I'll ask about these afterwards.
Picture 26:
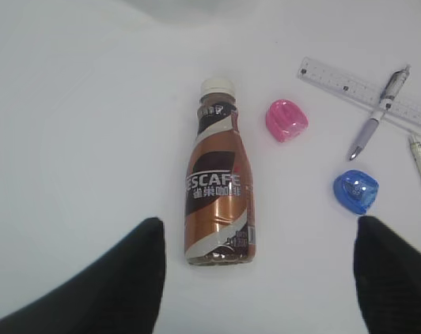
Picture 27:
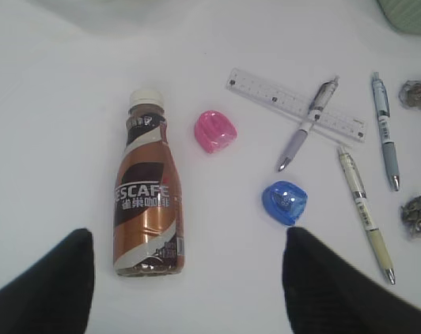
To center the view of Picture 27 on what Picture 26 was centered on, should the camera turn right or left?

Left

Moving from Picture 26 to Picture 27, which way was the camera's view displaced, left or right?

Right

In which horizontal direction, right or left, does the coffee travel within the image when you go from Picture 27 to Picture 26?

Right

